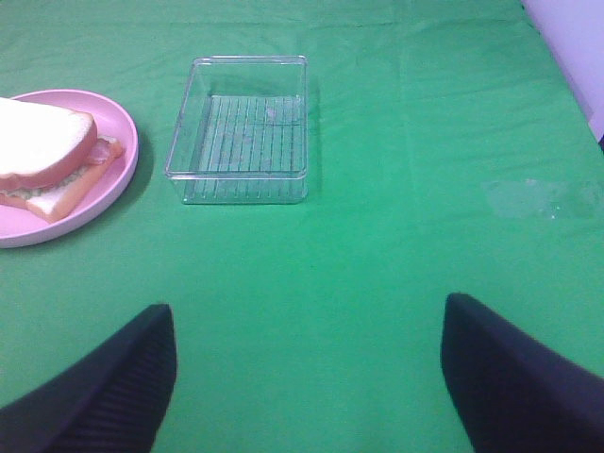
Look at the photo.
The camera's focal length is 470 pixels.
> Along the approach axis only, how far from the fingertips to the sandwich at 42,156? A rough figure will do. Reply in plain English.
The axial distance from the jaws to the sandwich at 42,156 is 32 cm.
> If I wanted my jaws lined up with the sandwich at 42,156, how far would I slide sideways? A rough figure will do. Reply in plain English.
Laterally, the sandwich at 42,156 lies away from the gripper tips by 23 cm to the left.
